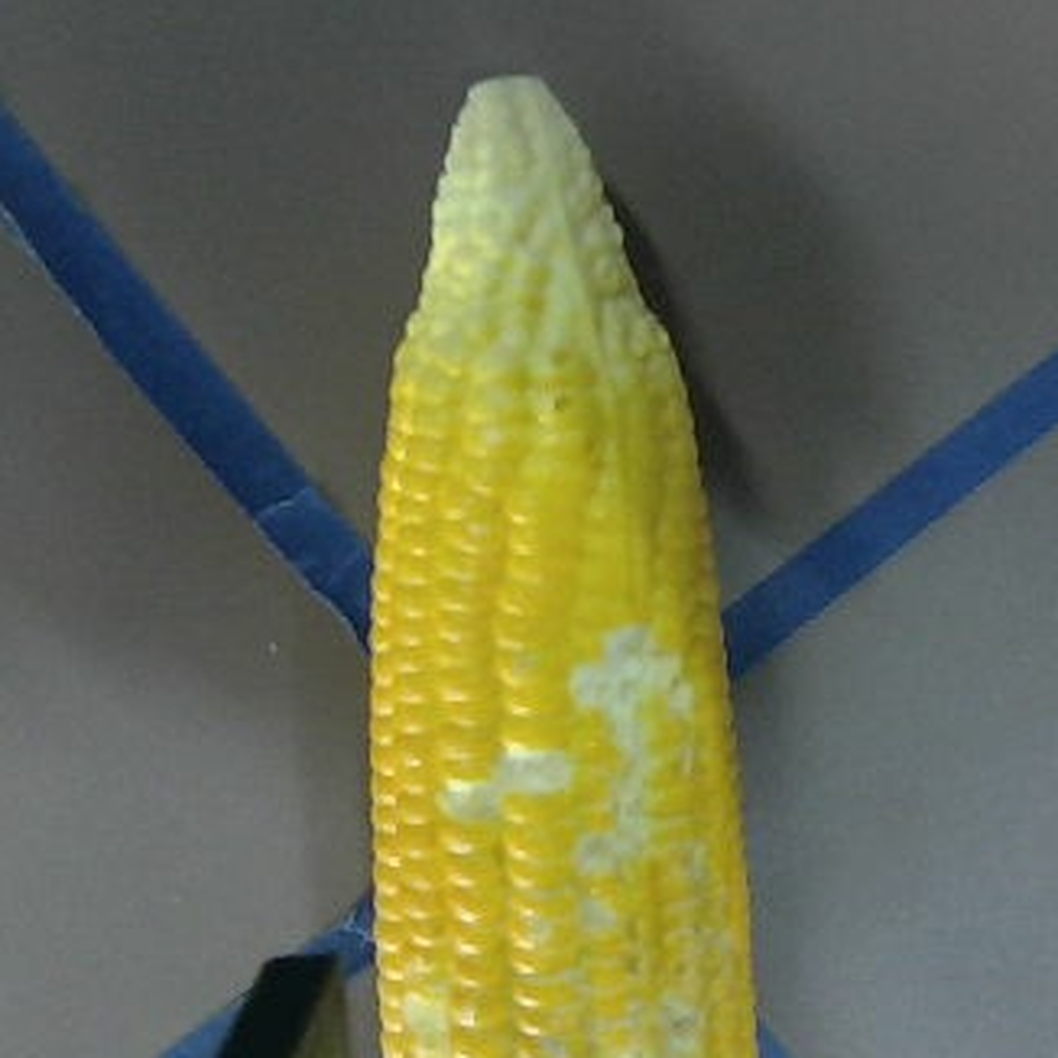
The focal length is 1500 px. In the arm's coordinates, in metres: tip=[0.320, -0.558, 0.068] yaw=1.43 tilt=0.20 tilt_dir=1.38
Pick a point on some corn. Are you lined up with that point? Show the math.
Corn: at (556, 793)
Going straight down, the gripper lands at: (729, 866)
Gap right in the image ≈ -0.022 m
Gap up in the image ≈ 0.014 m
Image right, in the arm's axes = (cos(yaw), sin(yaw)) = (cos(1.43), sin(1.43)) = (0.140, 0.990)
Image up, in the arm's axes = (-sin(yaw), cos(yaw)) = (-0.990, 0.140)
Move = gap right · image right + gap up · image up = -0.022 · (0.140, 0.990) + 0.014 · (-0.990, 0.140) = (-0.017, -0.020) m
New position = tip + move = (0.320, -0.558) + (-0.017, -0.020) = (0.303, -0.578) m
Length of the move = √((-0.017)² + (-0.020)²) = 0.026 m
Lined up (within 0.02 m)? 0.026 ≥ 0.02, so no
